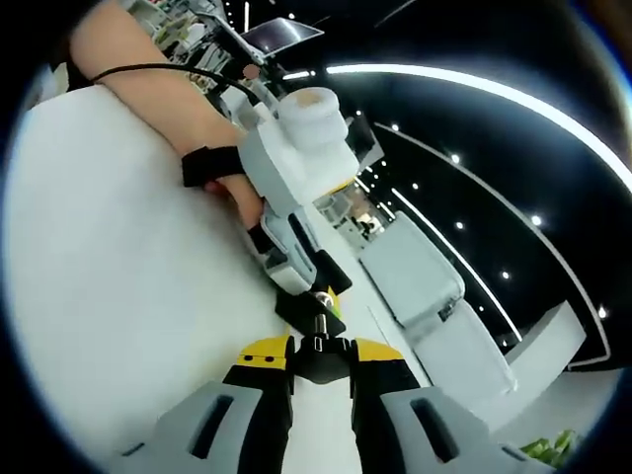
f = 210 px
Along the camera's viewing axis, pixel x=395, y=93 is two hundred ninety-four centimetres out.
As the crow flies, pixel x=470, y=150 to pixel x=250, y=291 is three hundred forty-five centimetres.
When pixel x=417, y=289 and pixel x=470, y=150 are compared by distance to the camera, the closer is pixel x=417, y=289.
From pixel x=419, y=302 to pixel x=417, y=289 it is five centimetres.
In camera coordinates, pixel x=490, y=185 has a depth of two hundred thirty-seven centimetres.
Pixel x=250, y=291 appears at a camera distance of fourteen centimetres.
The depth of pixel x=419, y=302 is sixty-six centimetres.
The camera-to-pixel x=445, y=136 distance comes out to two hundred seventy centimetres.
